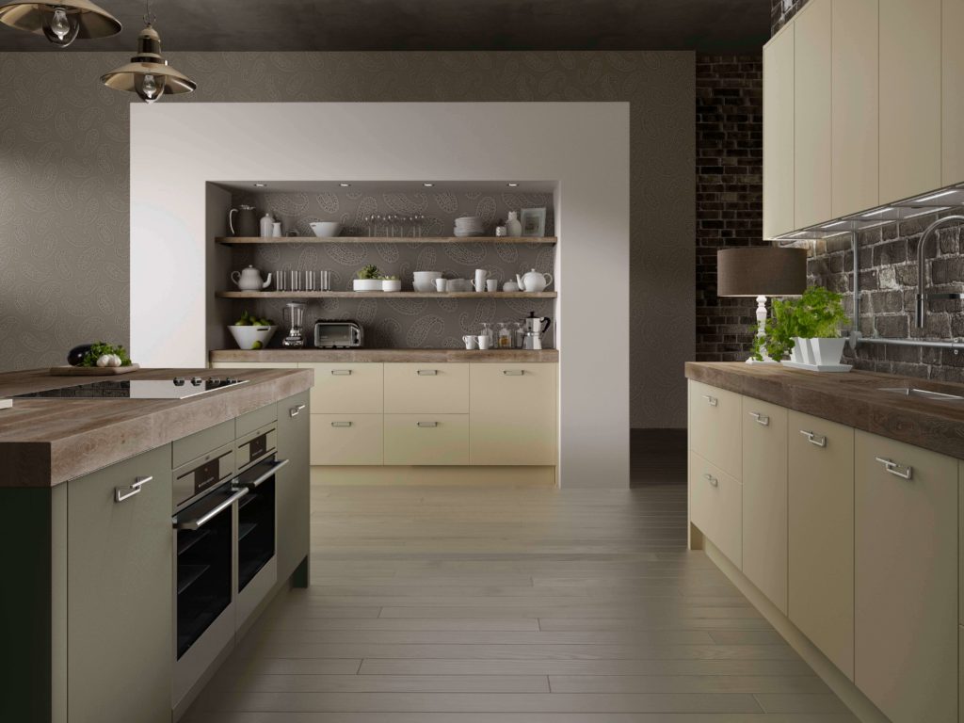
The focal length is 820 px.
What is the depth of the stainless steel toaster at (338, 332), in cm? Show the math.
Endpoints: (313, 334), (363, 334)
Real size ≈ 36.6 cm
Size in pixels = 363 - 313 = 50 px
Distance = focal length * real size / size in pixels = 820 * 36.6 / 50 = 600.2 cm
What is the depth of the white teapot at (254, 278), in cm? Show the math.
Endpoints: (231, 278), (272, 278)
Real size ≈ 29.9 cm
Size in pixels = 272 - 231 = 41 px
Distance = focal length * real size / size in pixels = 820 * 29.9 / 41 = 598.0 cm
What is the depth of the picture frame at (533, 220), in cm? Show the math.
Endpoints: (533, 207), (533, 237)
Real size ≈ 21.9 cm
Size in pixels = 237 - 207 = 30 px
Distance = focal length * real size / size in pixels = 820 * 21.9 / 30 = 598.6 cm
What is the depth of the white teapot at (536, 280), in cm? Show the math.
Endpoints: (516, 280), (552, 280)
Real size ≈ 26.1 cm
Size in pixels = 552 - 516 = 36 px
Distance = focal length * real size / size in pixels = 820 * 26.1 / 36 = 594.5 cm
